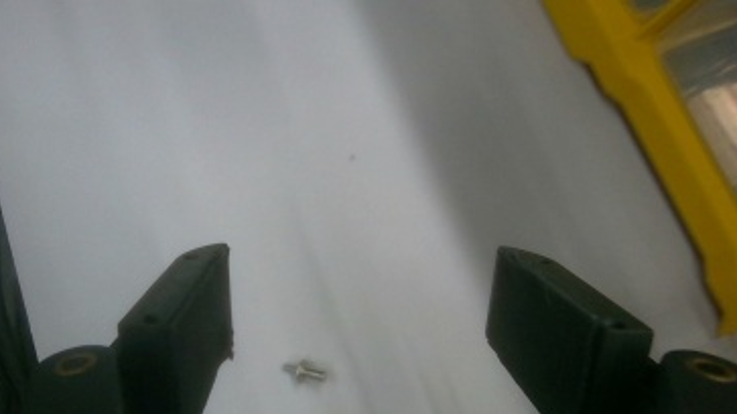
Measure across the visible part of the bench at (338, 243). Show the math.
Real span ~ 28.9 cm
Edges: (13, 243), (687, 243)
Apparent span = 687 - 13 = 674 px
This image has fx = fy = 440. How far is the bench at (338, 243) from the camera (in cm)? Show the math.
Depth = focal length * real span / apparent span = 440 * 28.9 / 674 = 18.9 cm
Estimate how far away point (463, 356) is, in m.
0.180
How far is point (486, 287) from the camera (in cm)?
18.7
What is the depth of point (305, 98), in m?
0.196
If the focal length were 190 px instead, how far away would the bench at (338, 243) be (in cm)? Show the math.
Depth = focal length * real span / apparent span = 190 * 28.9 / 674 = 8.1 cm
